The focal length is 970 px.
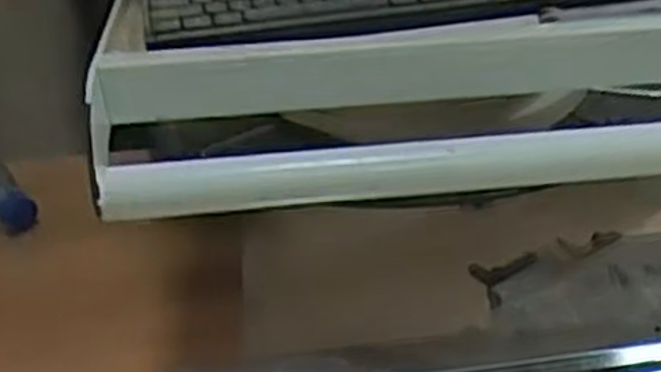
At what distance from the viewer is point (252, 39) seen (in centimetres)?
76.5

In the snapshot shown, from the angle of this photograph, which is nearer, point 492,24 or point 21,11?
point 492,24

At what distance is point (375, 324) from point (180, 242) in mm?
1414

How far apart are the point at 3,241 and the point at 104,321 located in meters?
0.21

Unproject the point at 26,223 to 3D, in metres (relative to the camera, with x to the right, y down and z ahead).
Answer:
(-0.341, 0.044, 1.134)

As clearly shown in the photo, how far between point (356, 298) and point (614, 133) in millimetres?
1817

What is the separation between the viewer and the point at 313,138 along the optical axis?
1192mm

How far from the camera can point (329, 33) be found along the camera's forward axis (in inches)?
30.39

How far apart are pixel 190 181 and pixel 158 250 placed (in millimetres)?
410

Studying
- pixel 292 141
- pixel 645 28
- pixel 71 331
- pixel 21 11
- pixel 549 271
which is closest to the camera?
pixel 645 28

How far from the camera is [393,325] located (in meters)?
2.47

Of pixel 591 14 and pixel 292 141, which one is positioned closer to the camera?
pixel 591 14

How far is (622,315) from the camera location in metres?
0.81

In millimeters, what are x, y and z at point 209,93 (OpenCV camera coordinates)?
(-92, -71, 768)

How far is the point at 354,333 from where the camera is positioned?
97.68 inches

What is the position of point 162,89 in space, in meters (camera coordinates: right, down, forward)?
(-0.124, -0.072, 0.745)

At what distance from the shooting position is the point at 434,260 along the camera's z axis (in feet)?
7.87

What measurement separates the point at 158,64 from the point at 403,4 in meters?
0.20

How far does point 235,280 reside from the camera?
1075mm

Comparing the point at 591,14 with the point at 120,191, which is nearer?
the point at 120,191

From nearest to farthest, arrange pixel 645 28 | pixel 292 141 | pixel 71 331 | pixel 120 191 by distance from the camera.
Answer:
pixel 120 191 < pixel 645 28 < pixel 71 331 < pixel 292 141

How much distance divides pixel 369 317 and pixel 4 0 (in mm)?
1157

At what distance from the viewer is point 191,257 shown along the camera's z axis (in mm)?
1085
